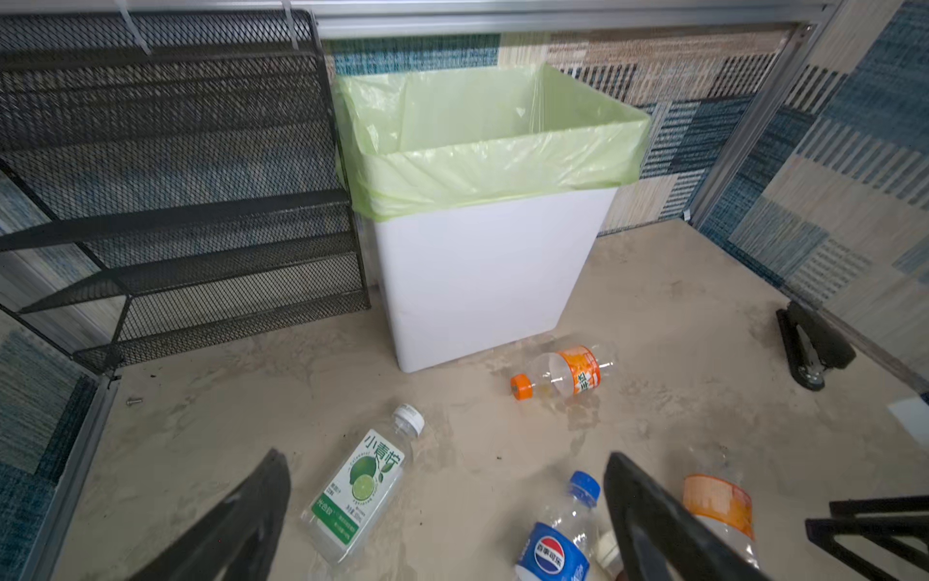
gripper translation to the green lime label at 350,501 ... left by 9.7 centimeters, then down by 25.3 centimeters, then forward by 14.5 centimeters
the bin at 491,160 left-right relation to gripper ... right
the bin along-axis offset from the jaw tips ... 23.1 centimeters
